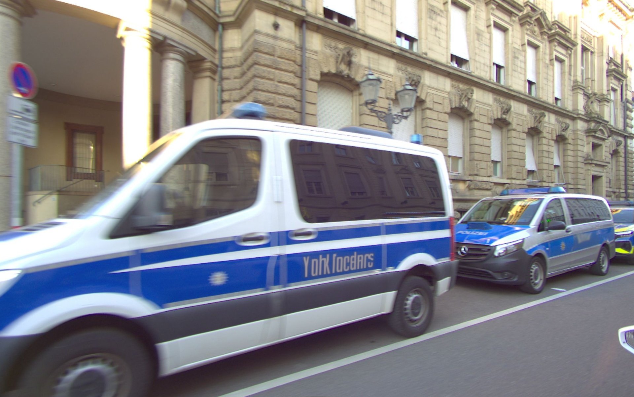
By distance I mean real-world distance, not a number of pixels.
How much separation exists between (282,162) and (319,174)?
17.0 inches

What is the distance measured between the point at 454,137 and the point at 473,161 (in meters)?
1.46

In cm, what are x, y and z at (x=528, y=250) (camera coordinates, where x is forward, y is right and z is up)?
(589, 379, -86)

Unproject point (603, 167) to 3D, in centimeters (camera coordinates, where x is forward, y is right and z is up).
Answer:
(2467, 2152, 242)

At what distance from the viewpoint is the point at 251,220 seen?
2.74m

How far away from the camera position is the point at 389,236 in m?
3.67

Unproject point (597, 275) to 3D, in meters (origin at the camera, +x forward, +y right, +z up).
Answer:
(7.24, 6.20, -1.58)

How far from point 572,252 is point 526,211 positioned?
70.8 inches

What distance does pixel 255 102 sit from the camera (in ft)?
9.94

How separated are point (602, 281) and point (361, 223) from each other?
6346 millimetres

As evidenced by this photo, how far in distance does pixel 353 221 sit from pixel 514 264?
419cm

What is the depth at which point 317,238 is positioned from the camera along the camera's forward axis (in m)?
3.10

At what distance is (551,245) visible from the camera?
6464mm

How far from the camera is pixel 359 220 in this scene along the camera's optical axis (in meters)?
3.30

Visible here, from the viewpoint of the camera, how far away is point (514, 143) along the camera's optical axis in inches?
712

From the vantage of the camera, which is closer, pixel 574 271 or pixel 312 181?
pixel 312 181

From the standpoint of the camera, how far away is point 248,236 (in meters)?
2.72

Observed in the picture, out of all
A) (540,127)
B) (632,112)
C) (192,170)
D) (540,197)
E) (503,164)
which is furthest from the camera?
(632,112)

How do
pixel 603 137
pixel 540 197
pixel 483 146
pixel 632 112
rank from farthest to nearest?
pixel 632 112 > pixel 603 137 > pixel 483 146 > pixel 540 197

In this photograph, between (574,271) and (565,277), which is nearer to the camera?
(565,277)

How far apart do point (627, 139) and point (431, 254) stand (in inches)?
1697

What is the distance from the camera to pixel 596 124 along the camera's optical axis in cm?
2291

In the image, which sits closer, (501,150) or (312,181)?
(312,181)
